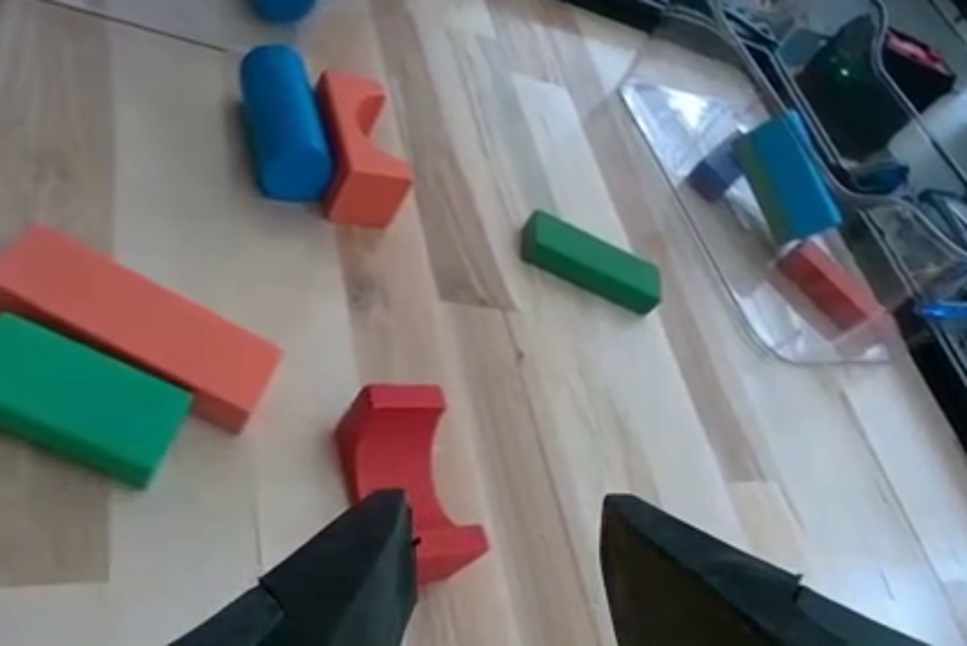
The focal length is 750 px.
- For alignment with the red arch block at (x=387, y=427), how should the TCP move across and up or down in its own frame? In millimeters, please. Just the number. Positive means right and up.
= (-28, -43)
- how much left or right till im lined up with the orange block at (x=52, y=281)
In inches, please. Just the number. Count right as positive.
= -5.1
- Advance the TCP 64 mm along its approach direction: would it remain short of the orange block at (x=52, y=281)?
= Yes
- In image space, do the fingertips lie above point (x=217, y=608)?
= Yes
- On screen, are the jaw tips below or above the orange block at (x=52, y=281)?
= Below
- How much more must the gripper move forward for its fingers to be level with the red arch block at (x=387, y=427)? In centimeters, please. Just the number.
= 13.4
